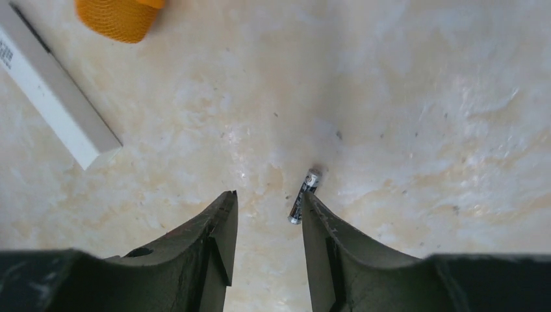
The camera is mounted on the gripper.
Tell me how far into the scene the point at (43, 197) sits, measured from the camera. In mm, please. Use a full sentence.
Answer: Seen from the camera, the point at (43, 197) lies at a depth of 311 mm.
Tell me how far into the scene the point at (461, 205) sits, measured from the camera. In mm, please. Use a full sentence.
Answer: Seen from the camera, the point at (461, 205) lies at a depth of 169 mm.
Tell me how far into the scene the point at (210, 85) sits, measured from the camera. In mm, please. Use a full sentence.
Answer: Seen from the camera, the point at (210, 85) lies at a depth of 200 mm.
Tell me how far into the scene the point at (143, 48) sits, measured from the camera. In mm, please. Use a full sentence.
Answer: Seen from the camera, the point at (143, 48) lies at a depth of 209 mm.
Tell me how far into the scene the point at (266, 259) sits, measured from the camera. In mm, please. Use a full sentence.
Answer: Seen from the camera, the point at (266, 259) lies at a depth of 231 mm.
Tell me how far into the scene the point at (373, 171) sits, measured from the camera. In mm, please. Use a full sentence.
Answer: Seen from the camera, the point at (373, 171) lies at a depth of 181 mm.
